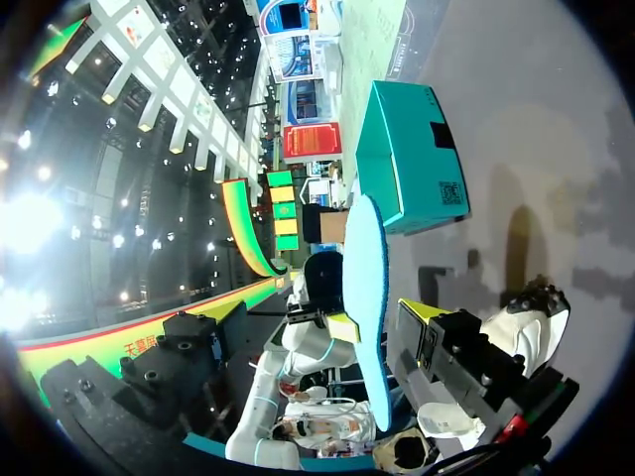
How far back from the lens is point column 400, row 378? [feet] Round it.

2 feet

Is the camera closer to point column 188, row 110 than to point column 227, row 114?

yes

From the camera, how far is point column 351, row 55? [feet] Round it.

12 feet

